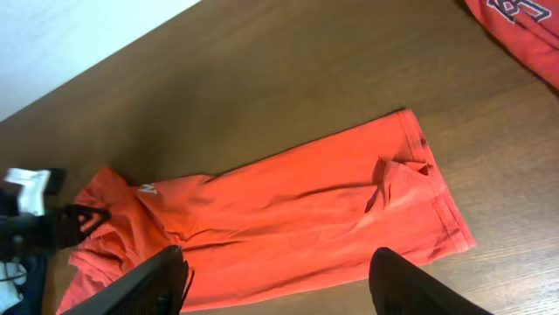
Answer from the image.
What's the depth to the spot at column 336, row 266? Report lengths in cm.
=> 40.0
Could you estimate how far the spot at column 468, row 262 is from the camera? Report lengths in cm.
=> 35.2
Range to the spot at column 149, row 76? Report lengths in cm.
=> 59.9
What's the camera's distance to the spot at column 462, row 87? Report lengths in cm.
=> 39.6
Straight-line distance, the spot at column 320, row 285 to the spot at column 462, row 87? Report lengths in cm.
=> 34.5
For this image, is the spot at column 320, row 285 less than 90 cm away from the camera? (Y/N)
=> Y
